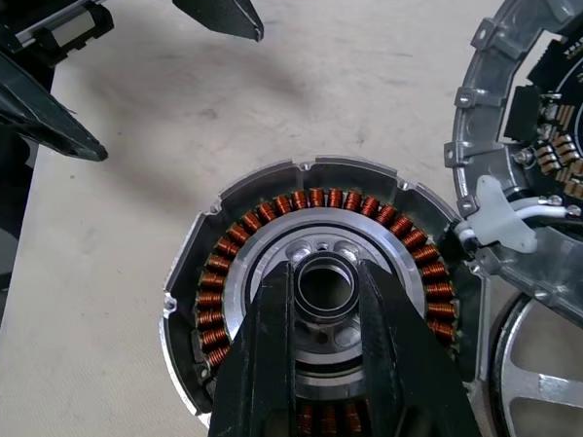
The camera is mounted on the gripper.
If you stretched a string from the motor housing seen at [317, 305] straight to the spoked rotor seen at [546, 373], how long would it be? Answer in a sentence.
Measured in 3D, the distance from the motor housing seen at [317, 305] to the spoked rotor seen at [546, 373] is 72 millimetres.
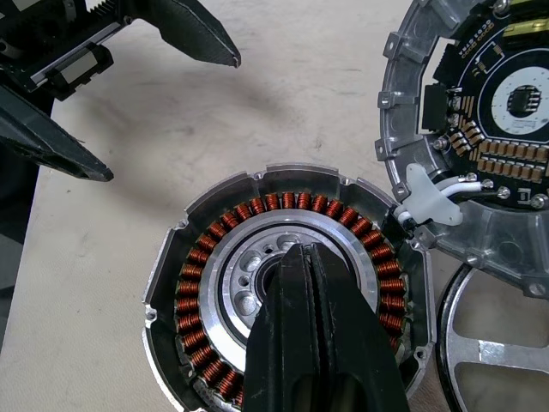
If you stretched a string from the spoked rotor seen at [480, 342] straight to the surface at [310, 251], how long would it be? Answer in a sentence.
Measured in 3D, the distance from the spoked rotor seen at [480, 342] to the surface at [310, 251] is 64 millimetres.
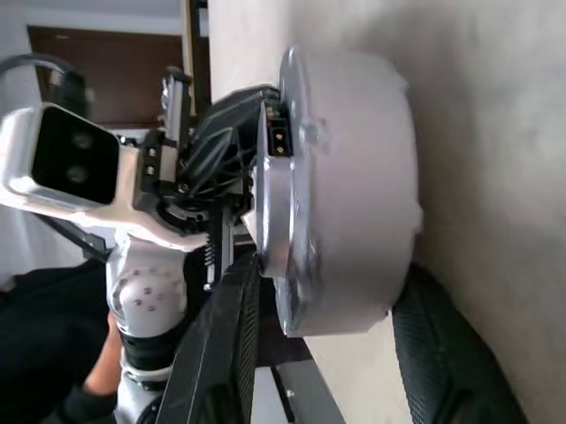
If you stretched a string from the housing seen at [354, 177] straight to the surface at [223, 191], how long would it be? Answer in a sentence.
Measured in 3D, the distance from the housing seen at [354, 177] to the surface at [223, 191] is 103 millimetres.
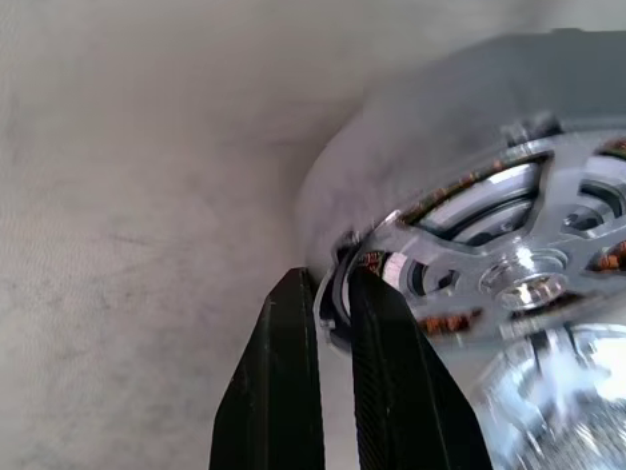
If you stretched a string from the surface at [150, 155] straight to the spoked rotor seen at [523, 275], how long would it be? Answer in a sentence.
Measured in 3D, the distance from the surface at [150, 155] to the spoked rotor seen at [523, 275] is 77 millimetres.
